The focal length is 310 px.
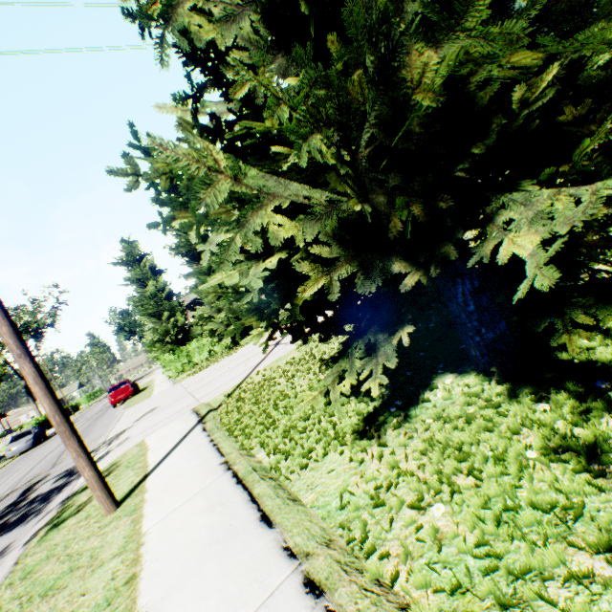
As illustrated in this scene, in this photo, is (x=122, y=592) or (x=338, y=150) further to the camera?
(x=122, y=592)

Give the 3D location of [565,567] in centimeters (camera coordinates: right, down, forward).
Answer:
(129, 130, 152)

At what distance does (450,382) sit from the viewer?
3674 millimetres

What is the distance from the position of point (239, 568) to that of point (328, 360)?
5.00 m

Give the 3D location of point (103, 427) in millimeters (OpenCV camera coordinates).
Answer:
(-10126, 6104, 15320)

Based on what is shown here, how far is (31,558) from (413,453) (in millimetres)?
5722

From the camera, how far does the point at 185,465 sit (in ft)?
16.4

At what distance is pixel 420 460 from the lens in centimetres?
269

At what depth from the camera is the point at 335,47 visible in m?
1.94

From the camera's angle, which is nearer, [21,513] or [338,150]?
[338,150]

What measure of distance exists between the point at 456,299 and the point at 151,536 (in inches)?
169

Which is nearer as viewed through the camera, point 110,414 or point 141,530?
point 141,530

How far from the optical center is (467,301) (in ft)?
10.8

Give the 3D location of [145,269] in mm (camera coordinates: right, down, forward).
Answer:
(-13339, -3066, 25484)

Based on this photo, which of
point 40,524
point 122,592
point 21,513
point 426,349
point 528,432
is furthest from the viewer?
point 21,513

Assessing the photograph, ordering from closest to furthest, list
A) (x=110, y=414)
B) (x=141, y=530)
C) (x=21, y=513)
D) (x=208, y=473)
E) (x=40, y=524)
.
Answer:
(x=141, y=530), (x=208, y=473), (x=40, y=524), (x=21, y=513), (x=110, y=414)

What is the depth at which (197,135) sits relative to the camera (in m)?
2.82

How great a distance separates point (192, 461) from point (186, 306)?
2857 cm

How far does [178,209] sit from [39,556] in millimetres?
5380

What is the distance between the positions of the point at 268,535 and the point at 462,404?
7.19 ft

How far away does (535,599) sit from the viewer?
1.46 meters

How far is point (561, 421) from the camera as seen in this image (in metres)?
2.36

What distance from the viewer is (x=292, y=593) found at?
198cm
